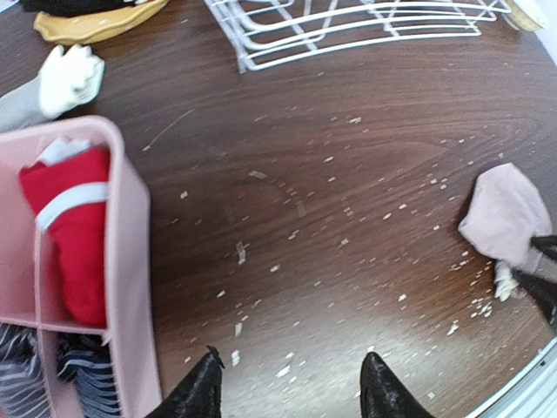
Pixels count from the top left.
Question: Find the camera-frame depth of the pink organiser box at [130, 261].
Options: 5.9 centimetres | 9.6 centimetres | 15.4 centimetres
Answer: 15.4 centimetres

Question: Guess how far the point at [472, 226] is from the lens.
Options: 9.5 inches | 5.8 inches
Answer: 9.5 inches

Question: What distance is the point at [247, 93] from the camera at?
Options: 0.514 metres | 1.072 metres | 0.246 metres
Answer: 0.246 metres

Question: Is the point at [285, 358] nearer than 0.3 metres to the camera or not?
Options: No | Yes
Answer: Yes

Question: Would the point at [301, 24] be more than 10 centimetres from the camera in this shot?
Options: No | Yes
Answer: Yes

